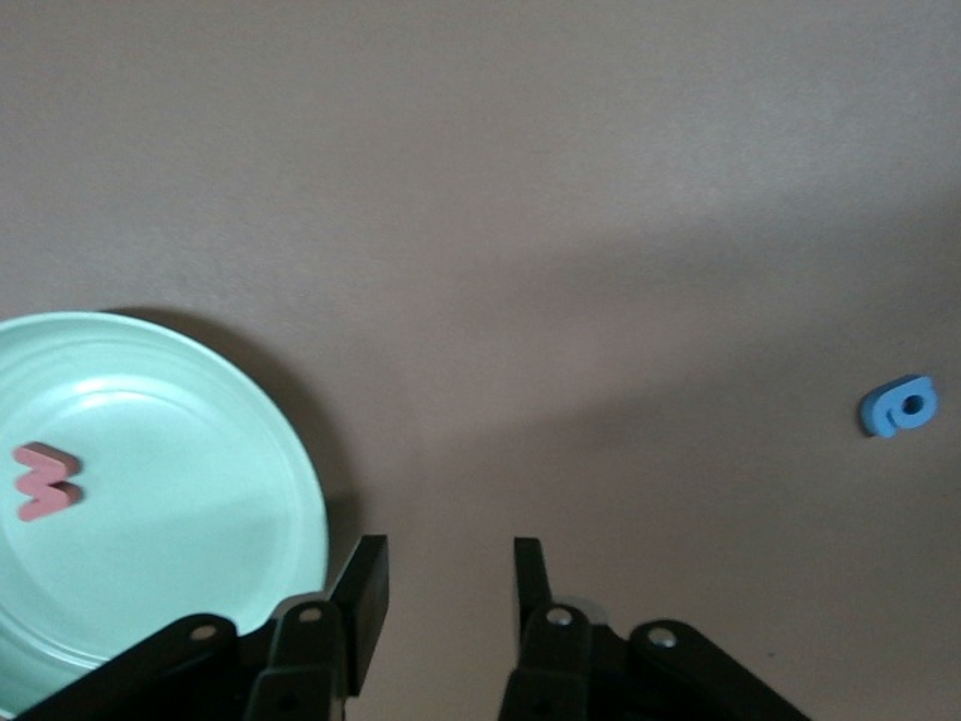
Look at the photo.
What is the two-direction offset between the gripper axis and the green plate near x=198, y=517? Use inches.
5.0 inches left, then 0.8 inches down
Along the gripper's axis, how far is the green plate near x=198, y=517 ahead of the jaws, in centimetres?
11.2 centimetres
